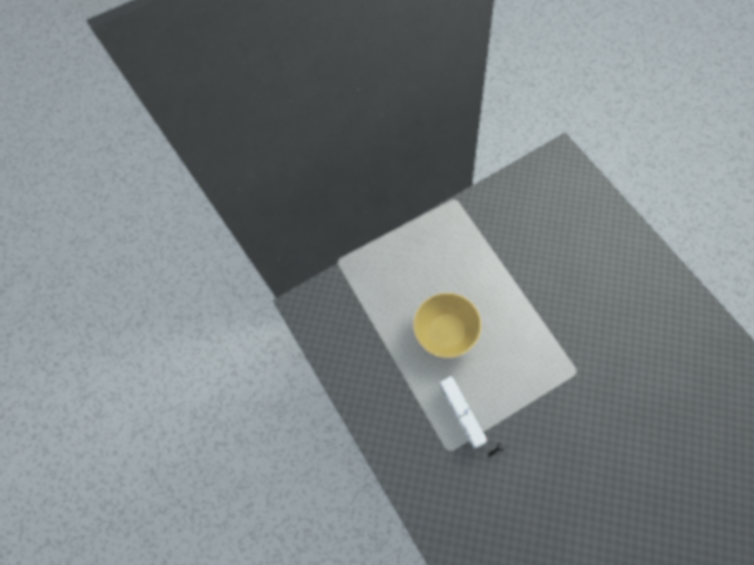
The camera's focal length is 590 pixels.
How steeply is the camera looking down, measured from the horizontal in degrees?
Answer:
67°
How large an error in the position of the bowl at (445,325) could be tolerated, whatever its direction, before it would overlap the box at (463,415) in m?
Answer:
0.03 metres
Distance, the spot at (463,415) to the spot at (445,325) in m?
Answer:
0.17 metres
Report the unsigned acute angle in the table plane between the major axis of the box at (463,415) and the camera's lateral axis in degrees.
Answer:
64°
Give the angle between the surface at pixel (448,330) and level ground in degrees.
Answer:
0°
